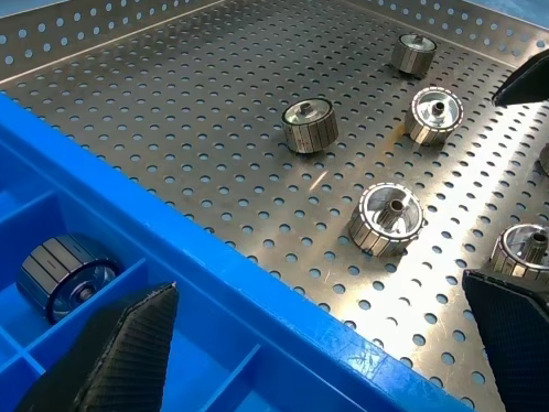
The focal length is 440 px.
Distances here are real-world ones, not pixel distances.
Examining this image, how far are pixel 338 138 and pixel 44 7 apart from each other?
0.847 feet

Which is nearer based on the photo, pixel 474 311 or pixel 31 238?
pixel 474 311

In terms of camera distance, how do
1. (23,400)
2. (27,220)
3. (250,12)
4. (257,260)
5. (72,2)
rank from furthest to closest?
1. (250,12)
2. (72,2)
3. (257,260)
4. (27,220)
5. (23,400)

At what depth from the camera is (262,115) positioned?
359 mm

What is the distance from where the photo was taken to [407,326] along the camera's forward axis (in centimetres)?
23.6

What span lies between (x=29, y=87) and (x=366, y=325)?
12.36 inches

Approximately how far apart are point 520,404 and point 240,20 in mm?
472

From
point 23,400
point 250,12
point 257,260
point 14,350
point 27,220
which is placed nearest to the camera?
point 23,400

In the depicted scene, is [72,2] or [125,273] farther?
[72,2]

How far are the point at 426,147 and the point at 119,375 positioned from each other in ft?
1.078

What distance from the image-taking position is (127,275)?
0.569 feet

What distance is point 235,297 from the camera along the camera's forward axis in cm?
15.2

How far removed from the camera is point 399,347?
0.225 m

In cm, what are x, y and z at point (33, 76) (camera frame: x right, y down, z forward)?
(-19.7, -10.6, 36.3)

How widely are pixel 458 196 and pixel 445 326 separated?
0.114 meters

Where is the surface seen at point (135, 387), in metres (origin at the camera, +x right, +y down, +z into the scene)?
(-0.025, 0.032, 0.075)

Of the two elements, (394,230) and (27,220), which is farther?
(394,230)

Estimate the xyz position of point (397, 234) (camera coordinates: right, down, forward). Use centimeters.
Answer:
(7.2, 1.7, 25.6)

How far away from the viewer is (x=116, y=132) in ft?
1.060

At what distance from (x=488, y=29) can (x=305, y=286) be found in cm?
39.2

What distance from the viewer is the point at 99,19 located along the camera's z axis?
0.398 m

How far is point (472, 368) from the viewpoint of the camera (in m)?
0.222

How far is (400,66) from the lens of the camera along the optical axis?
0.424m
